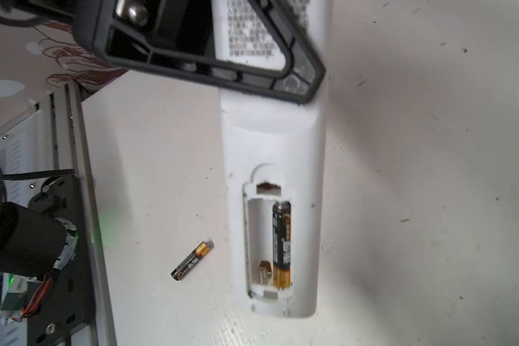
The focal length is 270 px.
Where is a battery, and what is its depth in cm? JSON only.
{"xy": [282, 207], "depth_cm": 13.0}
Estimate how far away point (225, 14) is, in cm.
10.6
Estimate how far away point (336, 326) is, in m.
0.216
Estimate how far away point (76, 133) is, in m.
0.409
